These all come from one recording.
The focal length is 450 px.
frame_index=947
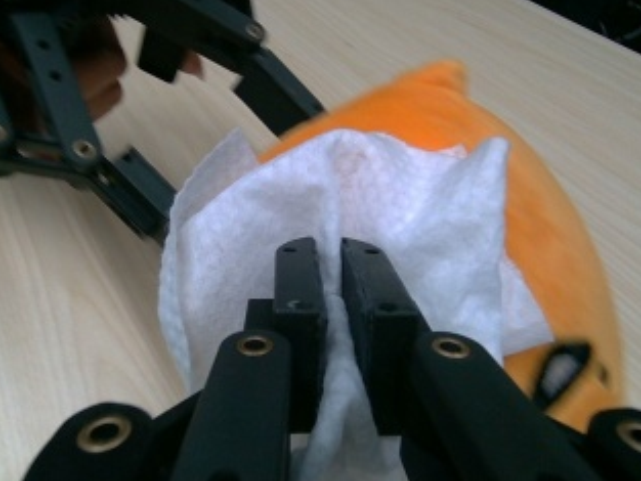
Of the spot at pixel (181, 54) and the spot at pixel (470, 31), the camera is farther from the spot at pixel (470, 31).
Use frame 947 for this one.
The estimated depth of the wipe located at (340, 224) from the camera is twelve centimetres.
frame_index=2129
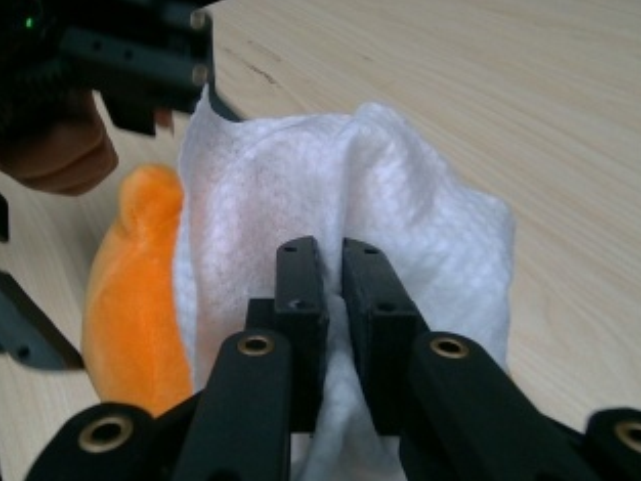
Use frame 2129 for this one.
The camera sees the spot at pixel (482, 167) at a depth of twenty-nine centimetres.
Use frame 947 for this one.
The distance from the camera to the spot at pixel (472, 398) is six centimetres.
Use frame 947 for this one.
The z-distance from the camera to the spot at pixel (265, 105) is eighteen centimetres.
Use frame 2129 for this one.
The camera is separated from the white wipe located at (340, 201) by twelve centimetres.
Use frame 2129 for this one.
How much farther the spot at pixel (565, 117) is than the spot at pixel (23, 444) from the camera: thirteen centimetres.
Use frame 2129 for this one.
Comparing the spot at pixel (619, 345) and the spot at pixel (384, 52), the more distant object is the spot at pixel (384, 52).
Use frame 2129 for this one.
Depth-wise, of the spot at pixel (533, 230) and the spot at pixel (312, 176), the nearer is the spot at pixel (312, 176).
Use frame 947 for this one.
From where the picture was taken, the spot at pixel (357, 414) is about eight centimetres away.
